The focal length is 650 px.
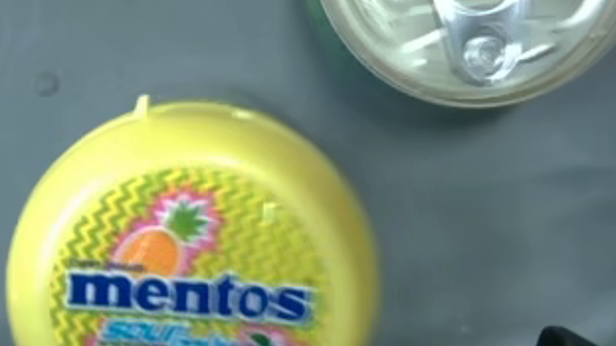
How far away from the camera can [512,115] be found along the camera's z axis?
0.190 metres

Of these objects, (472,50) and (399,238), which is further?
(399,238)

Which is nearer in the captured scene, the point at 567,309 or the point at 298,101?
the point at 298,101

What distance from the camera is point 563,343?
0.095m

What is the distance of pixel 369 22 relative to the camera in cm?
14.3

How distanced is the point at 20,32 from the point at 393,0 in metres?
0.099

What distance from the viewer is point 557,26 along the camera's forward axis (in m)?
0.147

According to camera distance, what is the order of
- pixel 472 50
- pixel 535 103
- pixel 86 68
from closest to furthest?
pixel 472 50 < pixel 86 68 < pixel 535 103

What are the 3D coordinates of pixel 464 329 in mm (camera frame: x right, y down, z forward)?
(45, 46, 201)

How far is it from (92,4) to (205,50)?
3.3 cm

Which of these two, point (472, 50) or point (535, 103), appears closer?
point (472, 50)

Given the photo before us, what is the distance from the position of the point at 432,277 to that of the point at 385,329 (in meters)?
0.020

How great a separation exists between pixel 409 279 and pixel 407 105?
51 mm

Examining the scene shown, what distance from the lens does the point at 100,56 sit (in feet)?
0.556

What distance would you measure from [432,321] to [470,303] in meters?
0.012

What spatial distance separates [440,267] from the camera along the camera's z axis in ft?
0.644

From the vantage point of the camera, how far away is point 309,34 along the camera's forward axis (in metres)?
0.178

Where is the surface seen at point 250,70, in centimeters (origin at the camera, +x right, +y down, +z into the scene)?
(-1.6, -2.9, 17.7)

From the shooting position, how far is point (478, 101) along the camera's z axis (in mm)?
149

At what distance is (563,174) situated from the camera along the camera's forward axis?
0.196m

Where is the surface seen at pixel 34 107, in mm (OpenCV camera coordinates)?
(-76, -18, 169)

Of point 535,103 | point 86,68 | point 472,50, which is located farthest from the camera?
point 535,103

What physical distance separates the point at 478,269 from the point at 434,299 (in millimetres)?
15
